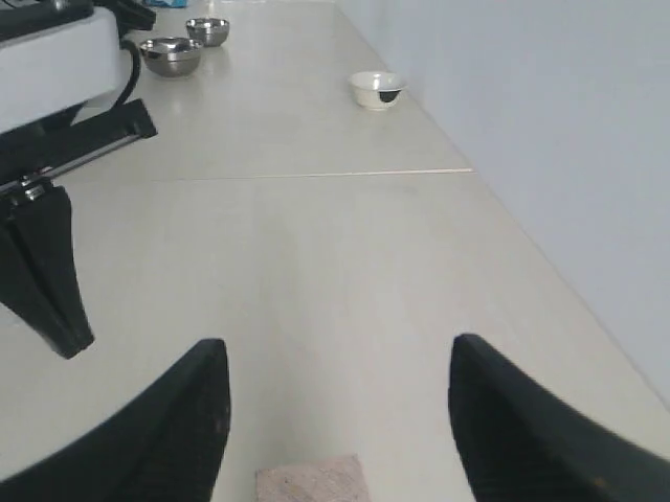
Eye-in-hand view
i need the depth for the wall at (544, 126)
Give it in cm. 70
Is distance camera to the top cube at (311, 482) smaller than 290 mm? yep
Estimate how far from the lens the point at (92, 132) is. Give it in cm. 25
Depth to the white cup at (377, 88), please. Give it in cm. 112
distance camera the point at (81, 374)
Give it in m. 0.50
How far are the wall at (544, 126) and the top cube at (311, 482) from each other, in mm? 634
